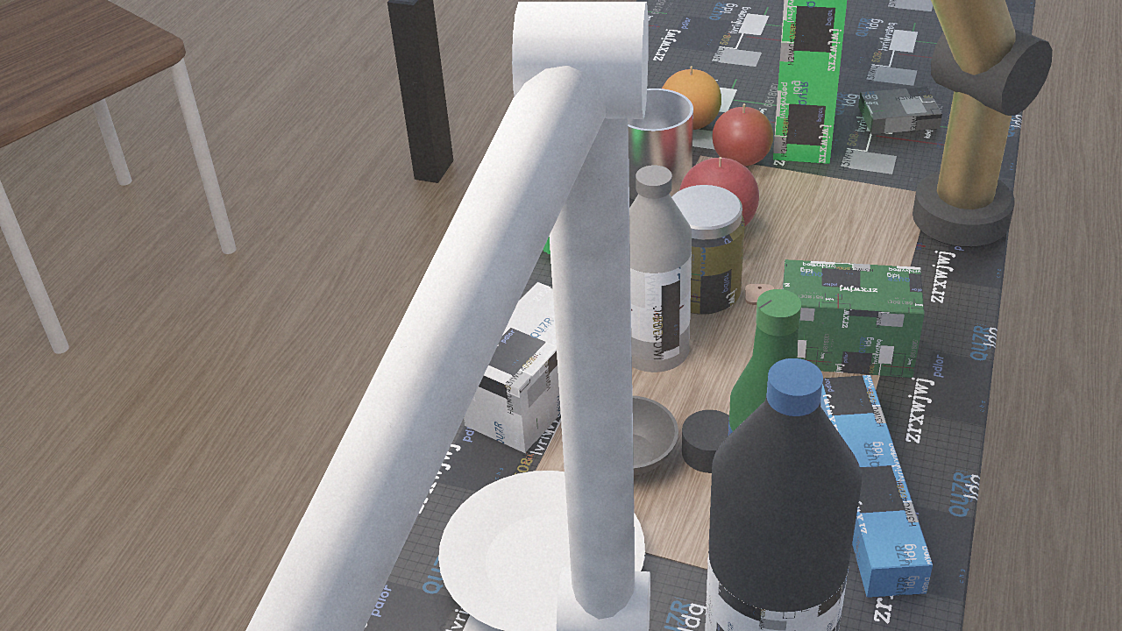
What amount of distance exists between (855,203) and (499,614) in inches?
24.71

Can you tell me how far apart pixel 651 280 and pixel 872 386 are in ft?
0.68

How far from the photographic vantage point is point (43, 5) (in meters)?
2.38

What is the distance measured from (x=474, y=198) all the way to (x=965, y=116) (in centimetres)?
80.1

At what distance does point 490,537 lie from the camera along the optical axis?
39.88 inches

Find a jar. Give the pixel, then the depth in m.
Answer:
(713, 246), 1.152 m

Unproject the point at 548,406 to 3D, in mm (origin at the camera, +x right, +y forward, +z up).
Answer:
(-11, 1094, -78)

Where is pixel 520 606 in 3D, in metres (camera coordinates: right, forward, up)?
(-0.031, 0.962, -0.221)

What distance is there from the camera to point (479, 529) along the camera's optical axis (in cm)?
101.4

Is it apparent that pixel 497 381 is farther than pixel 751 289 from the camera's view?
No

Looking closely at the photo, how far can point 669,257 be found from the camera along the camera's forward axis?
107.0 centimetres

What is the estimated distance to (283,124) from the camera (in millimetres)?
2884

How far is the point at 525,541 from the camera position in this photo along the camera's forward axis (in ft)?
3.31

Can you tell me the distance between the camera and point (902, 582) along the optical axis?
3.105 ft

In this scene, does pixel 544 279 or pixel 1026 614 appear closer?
pixel 544 279

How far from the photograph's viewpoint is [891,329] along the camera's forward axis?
3.606 ft

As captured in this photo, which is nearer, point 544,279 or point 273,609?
point 273,609

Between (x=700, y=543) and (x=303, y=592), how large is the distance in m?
0.58
